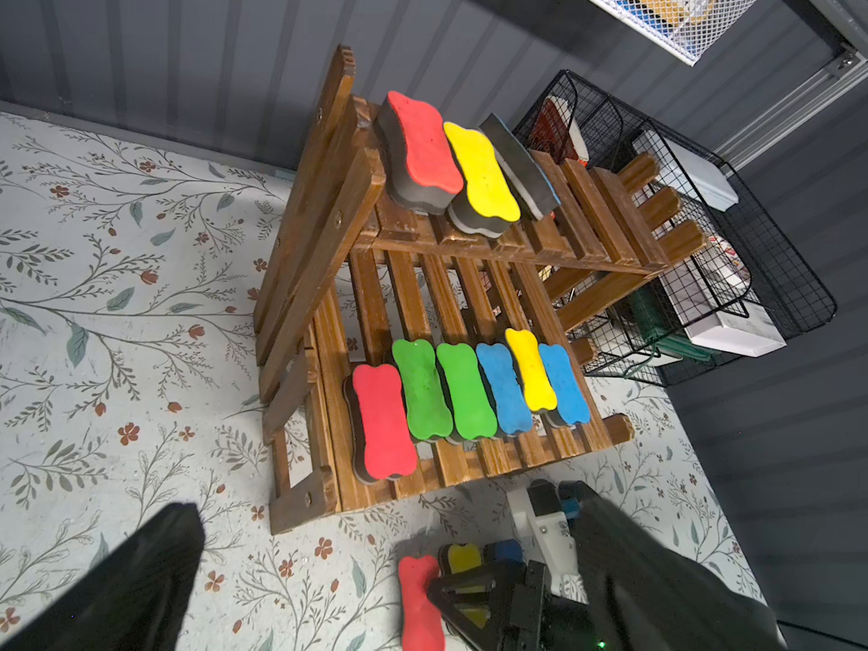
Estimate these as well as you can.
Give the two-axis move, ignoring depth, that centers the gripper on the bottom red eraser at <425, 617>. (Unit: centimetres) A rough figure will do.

4 right; 31 down

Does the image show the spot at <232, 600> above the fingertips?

no

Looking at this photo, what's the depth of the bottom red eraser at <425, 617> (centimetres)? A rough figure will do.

35

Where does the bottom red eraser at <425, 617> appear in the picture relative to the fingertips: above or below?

below

